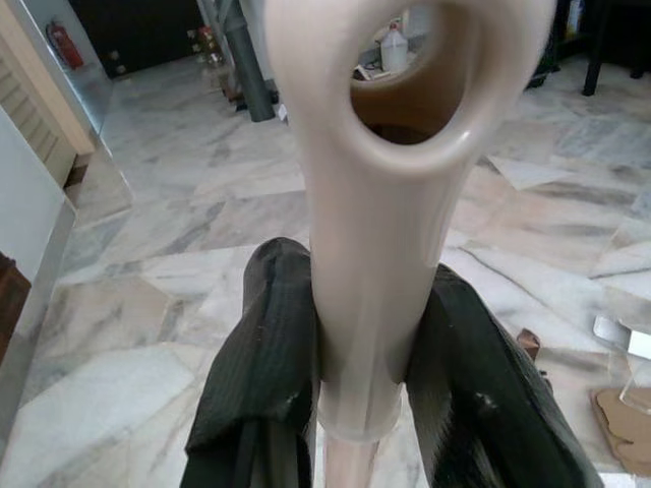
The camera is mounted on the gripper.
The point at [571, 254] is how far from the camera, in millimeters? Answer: About 1052 millimeters
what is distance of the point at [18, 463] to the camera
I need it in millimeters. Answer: About 895 millimeters
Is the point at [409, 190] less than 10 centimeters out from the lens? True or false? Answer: True
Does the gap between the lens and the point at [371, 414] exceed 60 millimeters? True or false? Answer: True
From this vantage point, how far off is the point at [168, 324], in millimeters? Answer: About 1129 millimeters
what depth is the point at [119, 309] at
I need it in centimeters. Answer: About 121.5 centimeters
